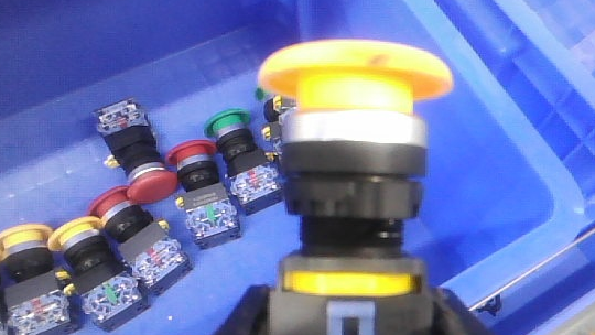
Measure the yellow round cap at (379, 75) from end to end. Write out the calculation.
True span ≈ 3.7 cm
Edge pixels: (259, 73), (451, 77)
Span in the image = √((451 - 259)² + (77 - 73)²) = 192 px
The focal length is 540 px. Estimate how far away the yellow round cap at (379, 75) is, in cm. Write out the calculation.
Depth = focal length × true span / span in the image = 540 × 3.7 / 192 = 10.4 cm
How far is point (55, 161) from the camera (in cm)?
42.4
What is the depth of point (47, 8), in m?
0.370
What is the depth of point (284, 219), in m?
0.429
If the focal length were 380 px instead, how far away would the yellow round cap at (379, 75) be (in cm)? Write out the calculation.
Depth = focal length × true span / span in the image = 380 × 3.7 / 192 = 7.3 cm
